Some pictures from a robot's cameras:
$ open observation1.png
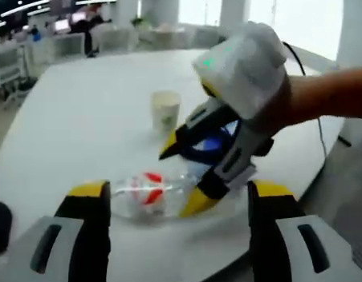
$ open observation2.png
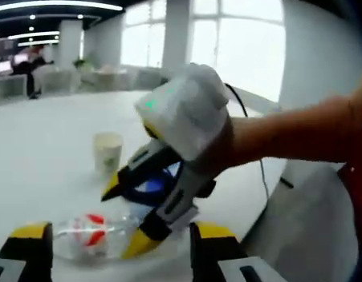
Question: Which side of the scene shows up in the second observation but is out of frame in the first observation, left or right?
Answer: Right.

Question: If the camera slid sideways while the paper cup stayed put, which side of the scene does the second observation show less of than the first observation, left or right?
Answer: Left.

